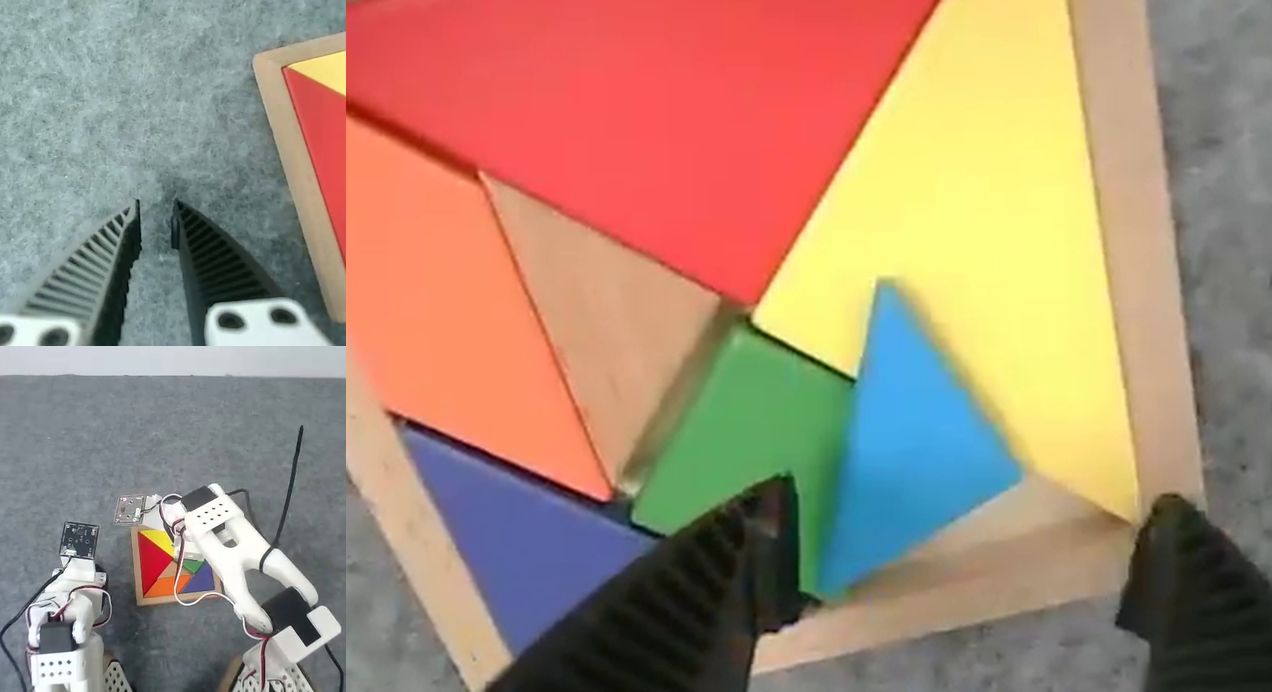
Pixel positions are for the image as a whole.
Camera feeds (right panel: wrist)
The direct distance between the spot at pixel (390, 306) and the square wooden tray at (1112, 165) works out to 10.1 cm.
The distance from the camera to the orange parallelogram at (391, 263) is 13.5 cm.
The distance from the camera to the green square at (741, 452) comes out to 14.7 cm.
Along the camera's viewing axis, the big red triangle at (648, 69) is 12.6 cm out.
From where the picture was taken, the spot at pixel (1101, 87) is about 12.8 cm away.
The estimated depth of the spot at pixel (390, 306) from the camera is 13.7 cm.
